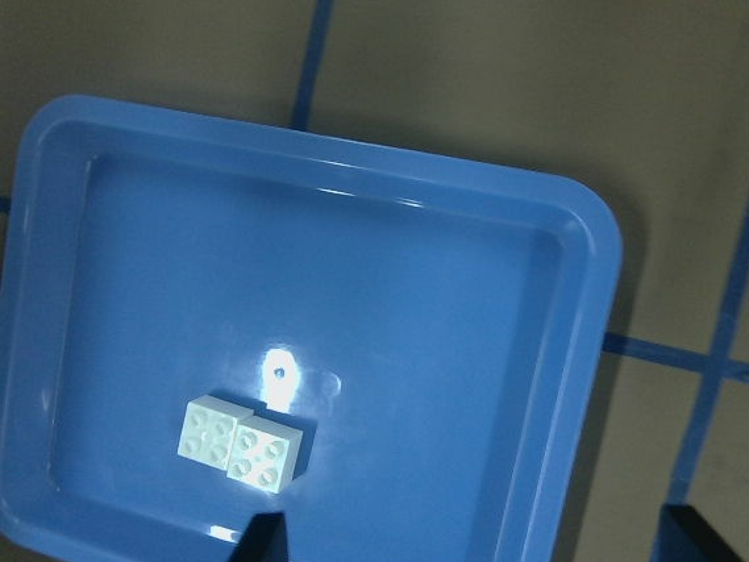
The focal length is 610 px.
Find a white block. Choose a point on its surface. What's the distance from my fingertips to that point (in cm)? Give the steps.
Where the fingertips would meet: pixel (470, 525), depth ≈ 16.0 cm
White block: pixel (212, 419), depth ≈ 33.4 cm
Forward = object depth − fingertip depth = 33.4 − 16.0 = 17.4 cm
Right of the fingertips ≈ -13.0 cm
Down from the fingertips ≈ 0.7 cm
Total distance = √(forward² + right² + down²) = √(17.4² + (-13.0)² + 0.7²) = 21.7 cm
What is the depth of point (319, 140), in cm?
30.2
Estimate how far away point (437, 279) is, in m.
0.326
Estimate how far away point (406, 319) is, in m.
0.331
